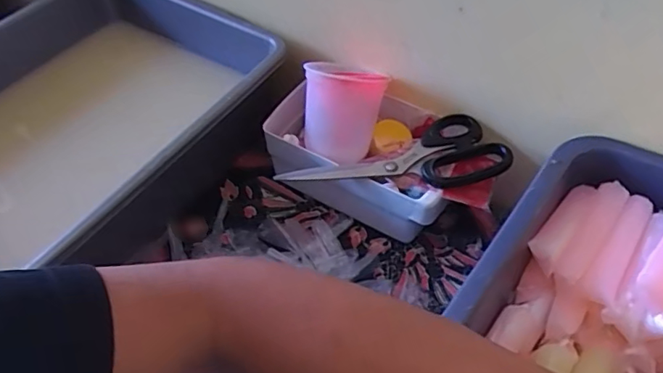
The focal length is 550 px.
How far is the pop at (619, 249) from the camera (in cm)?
44.4
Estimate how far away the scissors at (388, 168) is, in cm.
51.8
